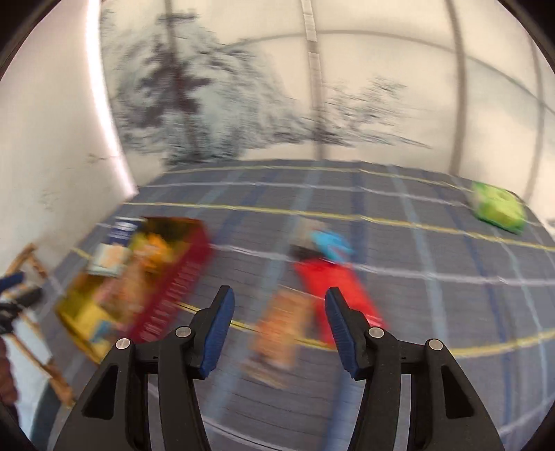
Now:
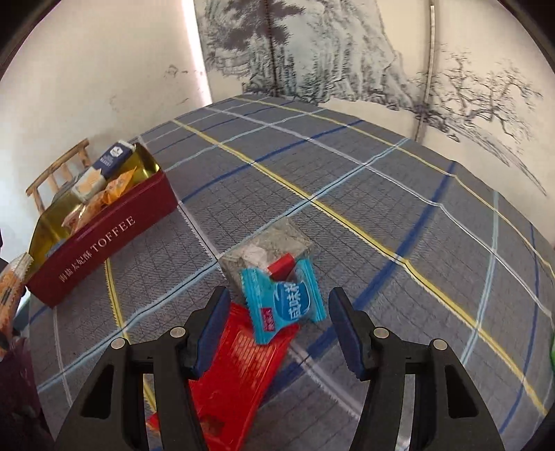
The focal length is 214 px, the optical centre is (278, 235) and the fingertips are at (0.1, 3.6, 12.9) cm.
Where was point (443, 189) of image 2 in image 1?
[361, 181]
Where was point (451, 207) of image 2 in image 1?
[370, 187]
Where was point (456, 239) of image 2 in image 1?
[382, 201]
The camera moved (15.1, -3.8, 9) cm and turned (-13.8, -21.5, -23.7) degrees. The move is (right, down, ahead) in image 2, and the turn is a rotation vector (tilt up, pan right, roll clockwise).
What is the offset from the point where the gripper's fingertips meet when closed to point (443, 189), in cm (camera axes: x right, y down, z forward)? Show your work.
In image 1: (361, 181)
Lens distortion: too large to triangulate
Depth by eye ≈ 22.0 cm
Right of the camera ≈ 22.4 cm
Down from the camera ≈ -6.2 cm
From the fingertips = (right, down, depth) - fingertips = (22.4, -6.2, 22.0) - (0.1, 3.6, 12.9) = (22.3, -9.8, 9.1) cm
Between the fingers? no
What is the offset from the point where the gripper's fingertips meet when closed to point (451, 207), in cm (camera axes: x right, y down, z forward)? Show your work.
In image 1: (370, 187)
Lens distortion: too large to triangulate
Depth by eye ≈ 19.7 cm
Right of the camera ≈ 21.2 cm
Down from the camera ≈ -3.4 cm
From the fingertips = (right, down, depth) - fingertips = (21.2, -3.4, 19.7) - (0.1, 3.6, 12.9) = (21.1, -7.0, 6.8) cm
Between the fingers? no
